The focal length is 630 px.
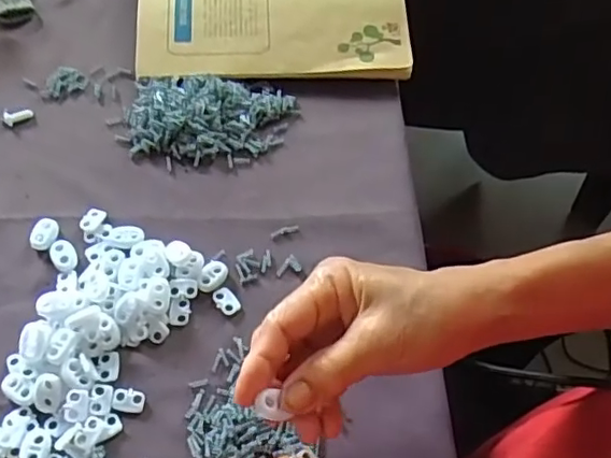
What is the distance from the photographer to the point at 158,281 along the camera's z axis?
39.4cm

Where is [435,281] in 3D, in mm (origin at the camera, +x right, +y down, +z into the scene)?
(63, 26, 305)

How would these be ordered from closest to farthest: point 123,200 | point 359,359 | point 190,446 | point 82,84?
1. point 359,359
2. point 190,446
3. point 123,200
4. point 82,84

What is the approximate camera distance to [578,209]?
1.034 metres

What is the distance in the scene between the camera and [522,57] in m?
0.670

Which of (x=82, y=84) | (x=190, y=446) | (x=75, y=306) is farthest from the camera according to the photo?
(x=82, y=84)

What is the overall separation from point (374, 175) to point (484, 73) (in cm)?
29.3

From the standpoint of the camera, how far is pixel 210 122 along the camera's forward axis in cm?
46.5

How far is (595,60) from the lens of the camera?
2.235 feet

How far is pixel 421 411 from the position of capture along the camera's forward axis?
0.355 meters

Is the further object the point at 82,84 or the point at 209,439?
the point at 82,84

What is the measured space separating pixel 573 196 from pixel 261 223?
0.741m

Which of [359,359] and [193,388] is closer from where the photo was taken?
[359,359]

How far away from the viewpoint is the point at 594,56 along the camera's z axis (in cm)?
67.8

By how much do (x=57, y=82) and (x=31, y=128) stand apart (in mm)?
46

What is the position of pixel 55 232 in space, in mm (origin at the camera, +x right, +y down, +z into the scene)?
(-165, 4, 417)

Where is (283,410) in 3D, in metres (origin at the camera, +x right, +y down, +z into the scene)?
(-0.011, 0.087, 0.294)

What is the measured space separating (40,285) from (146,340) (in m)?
0.081

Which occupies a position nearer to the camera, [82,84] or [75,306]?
[75,306]

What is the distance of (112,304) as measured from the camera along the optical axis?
0.389 metres

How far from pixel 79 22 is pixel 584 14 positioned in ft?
1.545

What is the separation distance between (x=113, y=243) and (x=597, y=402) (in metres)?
0.308

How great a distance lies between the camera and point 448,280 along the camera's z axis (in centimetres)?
30.6
